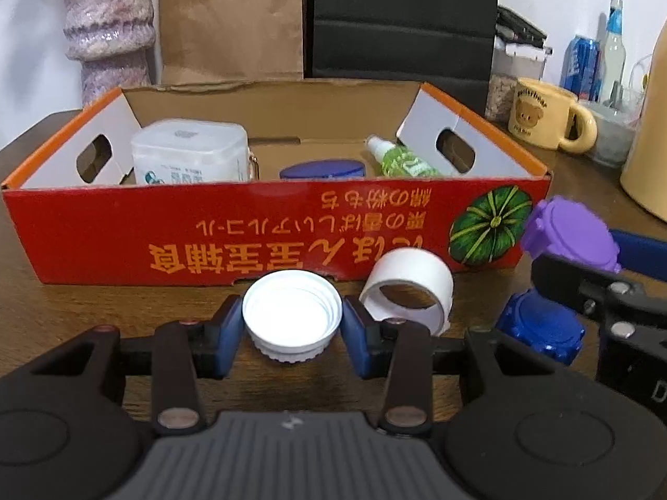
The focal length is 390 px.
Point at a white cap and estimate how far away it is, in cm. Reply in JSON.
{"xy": [292, 311], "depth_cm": 14.7}
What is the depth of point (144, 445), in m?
0.052
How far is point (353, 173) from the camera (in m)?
0.282
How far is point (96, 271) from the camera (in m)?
0.211
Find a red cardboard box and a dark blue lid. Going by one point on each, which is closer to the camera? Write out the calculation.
Red cardboard box: at (86, 226), depth ≈ 19.2 cm
Dark blue lid: at (338, 165), depth ≈ 30.2 cm
Comparison: 19.2 < 30.2
Answer: red cardboard box
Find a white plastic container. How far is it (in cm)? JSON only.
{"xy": [173, 151], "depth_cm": 19.3}
